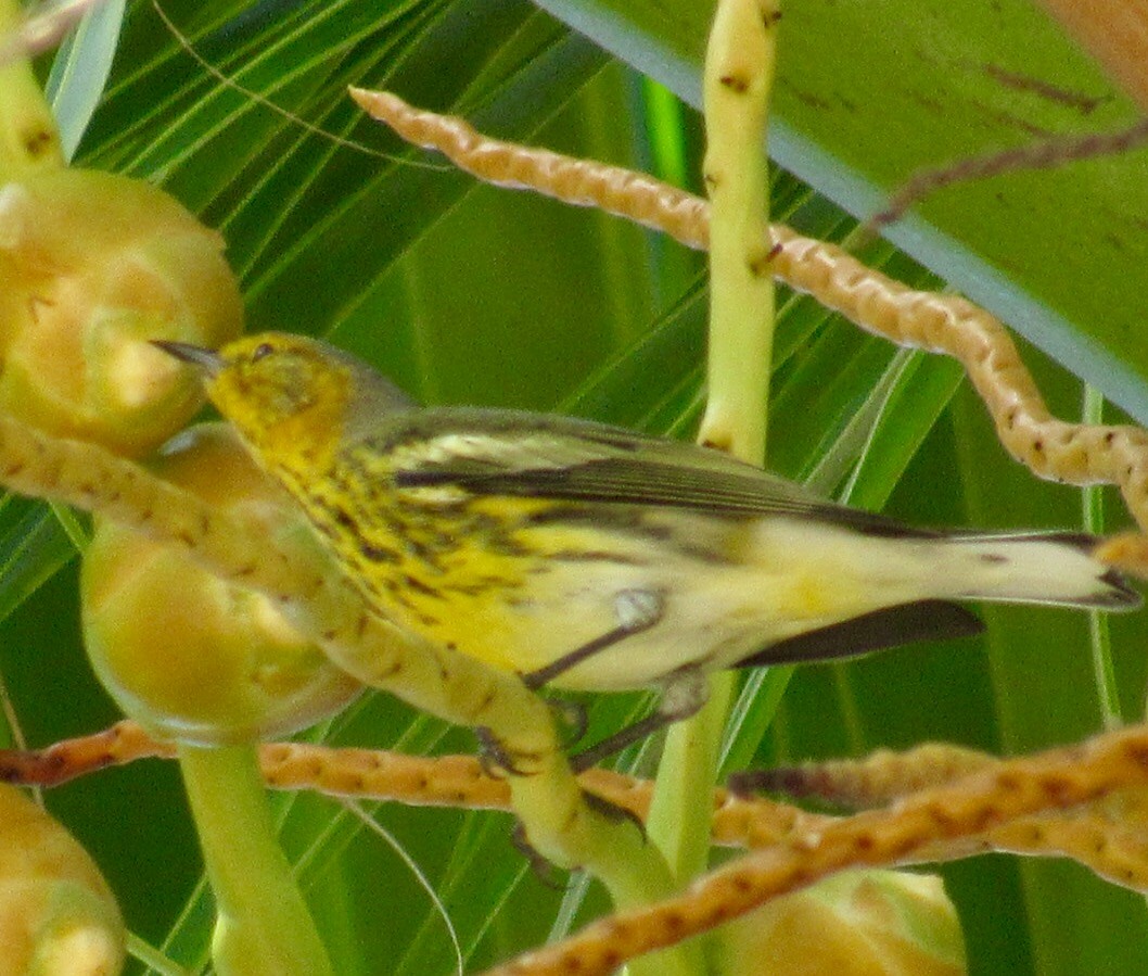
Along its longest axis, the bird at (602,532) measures 12 cm.
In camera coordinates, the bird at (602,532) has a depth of 36 cm.
